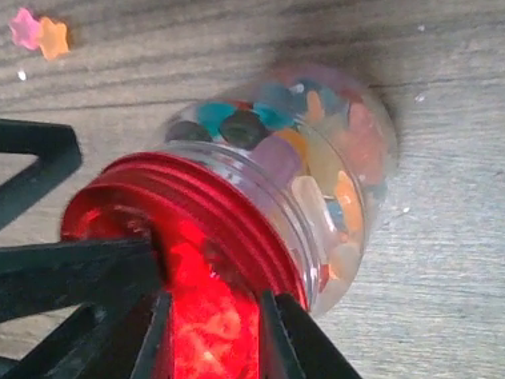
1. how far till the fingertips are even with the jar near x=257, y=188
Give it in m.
0.036 m
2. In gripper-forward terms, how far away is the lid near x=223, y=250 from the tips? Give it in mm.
14 mm
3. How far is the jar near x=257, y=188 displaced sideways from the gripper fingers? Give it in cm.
right by 1.0 cm
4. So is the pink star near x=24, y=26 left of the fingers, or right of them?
left
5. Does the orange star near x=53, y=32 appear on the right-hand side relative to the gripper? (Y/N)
N
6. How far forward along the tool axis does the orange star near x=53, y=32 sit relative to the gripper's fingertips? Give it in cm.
20.2 cm
